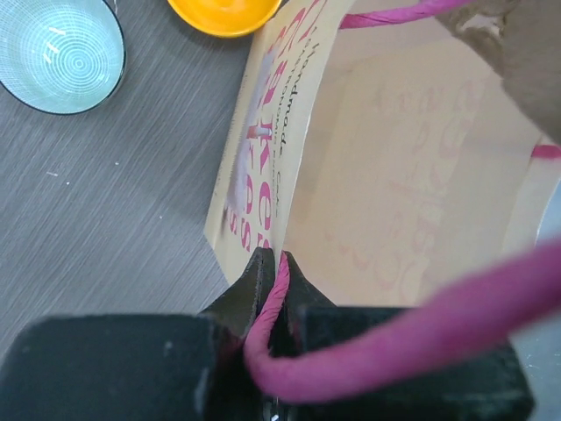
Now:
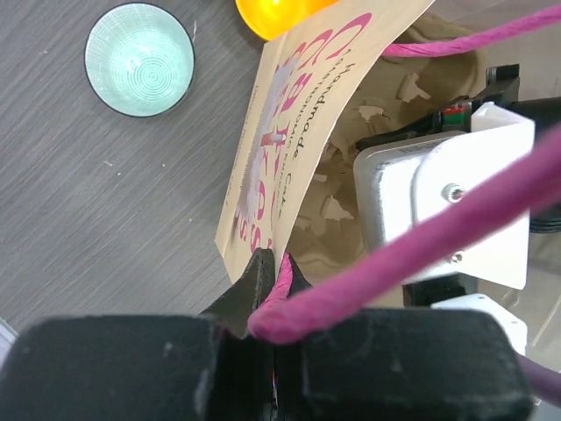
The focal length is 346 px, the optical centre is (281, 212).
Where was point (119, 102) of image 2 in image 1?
[45, 100]
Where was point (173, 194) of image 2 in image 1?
[136, 193]
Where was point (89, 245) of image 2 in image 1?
[55, 268]
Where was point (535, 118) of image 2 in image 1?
moved
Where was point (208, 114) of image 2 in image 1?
[153, 96]
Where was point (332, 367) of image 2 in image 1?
on the gripper
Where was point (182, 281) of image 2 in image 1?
[167, 283]
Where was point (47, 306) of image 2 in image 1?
hidden
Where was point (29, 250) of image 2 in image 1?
out of view
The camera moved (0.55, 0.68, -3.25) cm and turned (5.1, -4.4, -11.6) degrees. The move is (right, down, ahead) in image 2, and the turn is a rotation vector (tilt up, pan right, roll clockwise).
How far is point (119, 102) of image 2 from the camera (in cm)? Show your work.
Same point in image 1: (45, 100)
Lens distortion: small
Without the rotation = (45, 100) rotated by (-5.1, 4.4, 11.6) degrees = (110, 98)
Shift in x = 110 - 119 = -9 px, too small to triangulate
Depth ≈ 36.4 cm
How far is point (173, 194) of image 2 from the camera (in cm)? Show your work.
Same point in image 1: (136, 193)
Lens distortion: small
Without the rotation = (136, 193) rotated by (-5.1, 4.4, 11.6) degrees = (170, 199)
Shift in y = 199 - 194 = 5 px, too small to triangulate
Depth ≈ 42.0 cm
